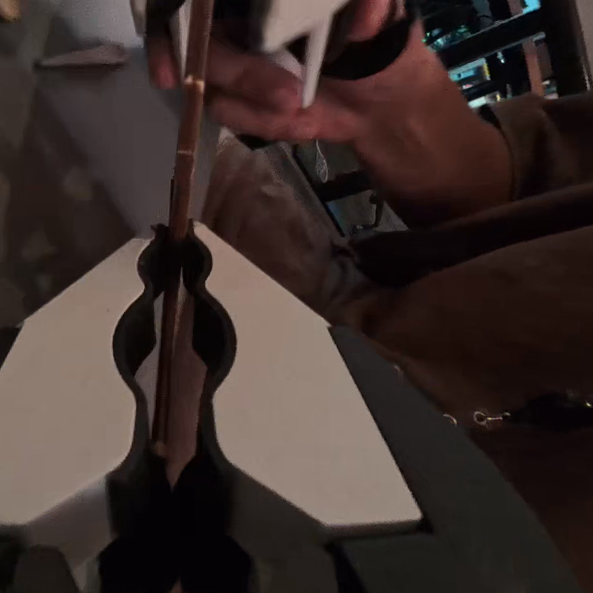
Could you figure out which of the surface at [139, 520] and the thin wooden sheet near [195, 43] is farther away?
the surface at [139, 520]
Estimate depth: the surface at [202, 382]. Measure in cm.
20.4 cm
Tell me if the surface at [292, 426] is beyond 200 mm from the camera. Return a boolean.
false
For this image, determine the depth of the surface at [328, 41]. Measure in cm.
14.4 cm
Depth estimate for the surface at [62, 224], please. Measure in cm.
15.1 cm
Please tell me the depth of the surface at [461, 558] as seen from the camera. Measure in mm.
67 mm
